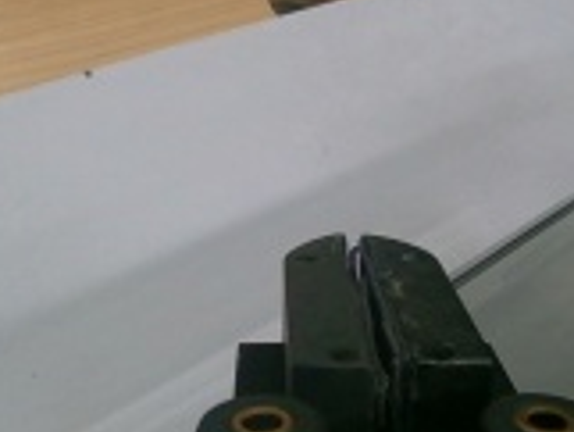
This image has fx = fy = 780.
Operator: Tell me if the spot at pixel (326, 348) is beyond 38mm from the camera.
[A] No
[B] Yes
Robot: [B]
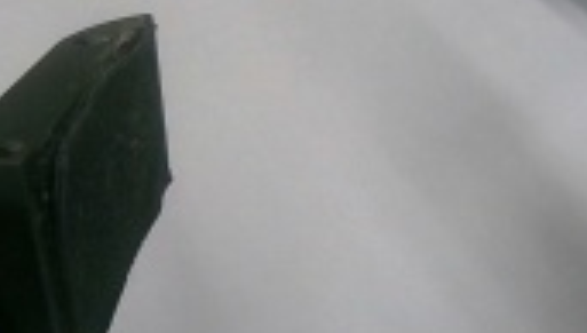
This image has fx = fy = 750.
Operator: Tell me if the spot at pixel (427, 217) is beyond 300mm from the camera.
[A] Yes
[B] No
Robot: [B]
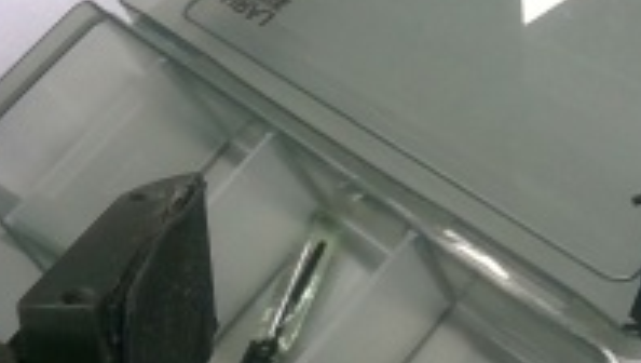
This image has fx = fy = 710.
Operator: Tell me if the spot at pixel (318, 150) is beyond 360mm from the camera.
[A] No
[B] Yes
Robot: [A]
